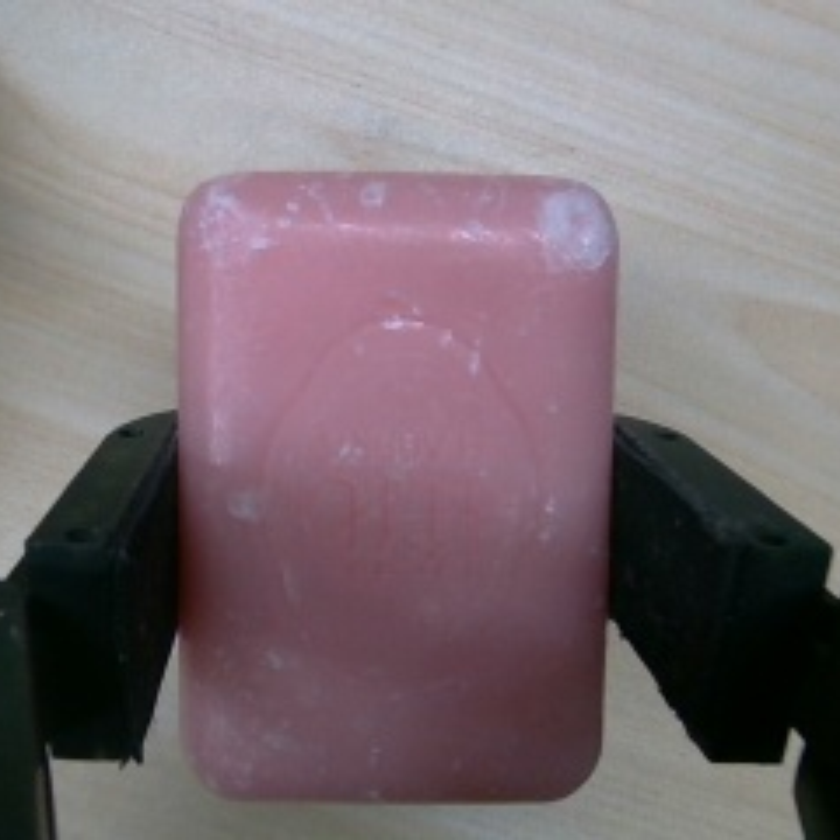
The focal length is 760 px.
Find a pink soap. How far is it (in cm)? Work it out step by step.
Position in the image: (400, 295)
Opposite edges: (183, 488), (607, 488)
Size in the image = 607 − 183 = 424 px
True size ≈ 4.6 cm
Distance from the camera = focal length × true size ÷ size in the image = 760 × 4.6 ÷ 424 = 8.2 cm
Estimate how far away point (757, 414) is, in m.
0.149
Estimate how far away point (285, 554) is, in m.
0.081
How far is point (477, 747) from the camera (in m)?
0.084
